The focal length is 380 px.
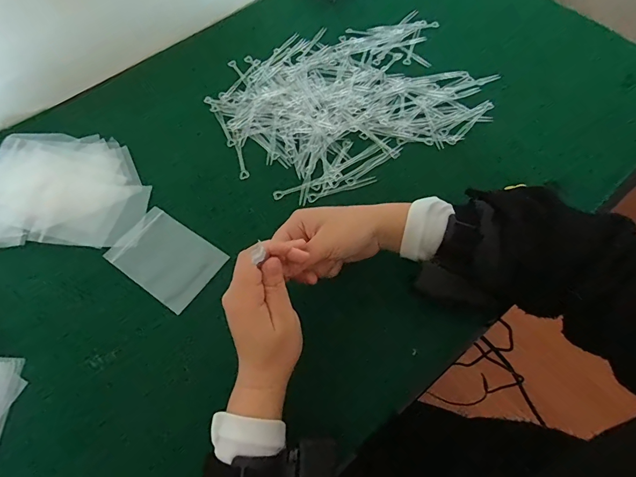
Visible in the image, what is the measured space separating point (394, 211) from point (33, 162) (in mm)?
455

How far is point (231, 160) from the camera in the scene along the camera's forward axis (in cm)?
49.8

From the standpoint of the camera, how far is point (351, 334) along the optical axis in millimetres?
527

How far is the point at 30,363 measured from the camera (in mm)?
402

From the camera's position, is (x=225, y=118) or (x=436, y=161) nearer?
(x=436, y=161)

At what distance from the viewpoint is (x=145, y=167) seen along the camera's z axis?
50.5 centimetres

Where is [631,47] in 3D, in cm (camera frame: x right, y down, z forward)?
(45.5, -27.8, 53.2)

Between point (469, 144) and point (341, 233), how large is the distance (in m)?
0.237

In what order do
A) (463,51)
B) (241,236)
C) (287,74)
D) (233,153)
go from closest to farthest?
(241,236) → (233,153) → (287,74) → (463,51)

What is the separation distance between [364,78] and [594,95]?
1.408 feet

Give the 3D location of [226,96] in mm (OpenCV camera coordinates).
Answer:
(-129, -201, 550)

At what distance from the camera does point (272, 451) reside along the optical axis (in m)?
0.297

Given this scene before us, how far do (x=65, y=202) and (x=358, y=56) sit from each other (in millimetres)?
437

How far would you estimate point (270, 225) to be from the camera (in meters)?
0.450

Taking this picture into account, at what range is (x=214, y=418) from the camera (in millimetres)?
323

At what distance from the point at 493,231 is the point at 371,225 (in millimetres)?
109

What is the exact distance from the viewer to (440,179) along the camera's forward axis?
1.508 feet

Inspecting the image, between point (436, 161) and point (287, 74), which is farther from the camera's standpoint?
point (287, 74)

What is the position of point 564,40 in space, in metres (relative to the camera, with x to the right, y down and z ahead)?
(0.409, -0.328, 0.614)

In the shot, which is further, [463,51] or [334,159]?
[463,51]

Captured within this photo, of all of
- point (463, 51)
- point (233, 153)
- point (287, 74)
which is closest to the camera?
point (233, 153)

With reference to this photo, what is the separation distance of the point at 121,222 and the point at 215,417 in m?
0.267

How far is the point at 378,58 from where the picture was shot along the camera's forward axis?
55.6 cm
